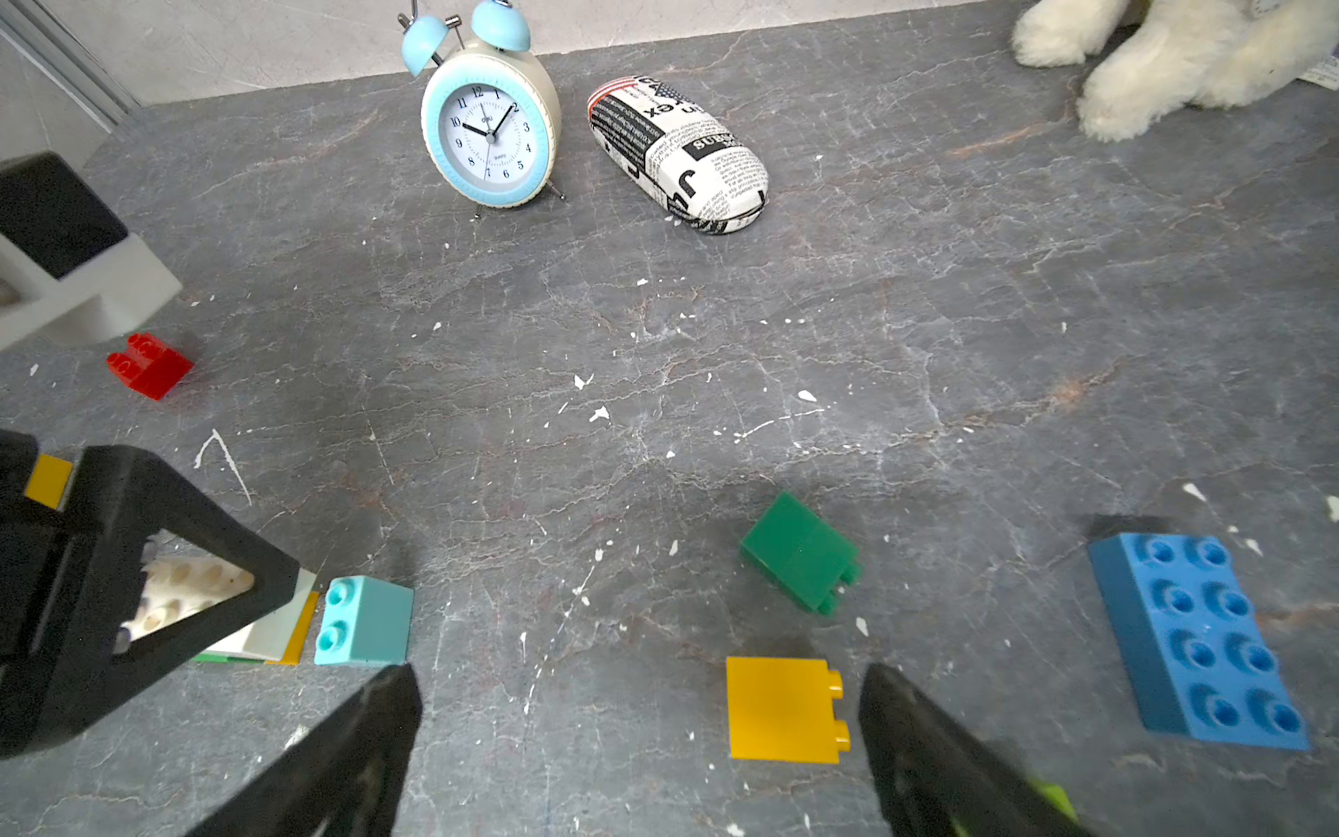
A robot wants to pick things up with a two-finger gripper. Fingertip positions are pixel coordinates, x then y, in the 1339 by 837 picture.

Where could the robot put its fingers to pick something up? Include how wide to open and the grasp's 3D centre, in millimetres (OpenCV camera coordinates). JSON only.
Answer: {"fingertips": [[776, 630], [792, 794]], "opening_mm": 53, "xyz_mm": [56, 107, 186]}

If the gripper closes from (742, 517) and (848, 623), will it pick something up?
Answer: Yes

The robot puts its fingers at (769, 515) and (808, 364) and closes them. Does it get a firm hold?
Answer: No

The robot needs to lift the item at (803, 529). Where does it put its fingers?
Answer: [[761, 608], [835, 511]]

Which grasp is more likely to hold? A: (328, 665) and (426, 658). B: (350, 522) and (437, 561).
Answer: A

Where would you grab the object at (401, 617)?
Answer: [[369, 693], [393, 566]]

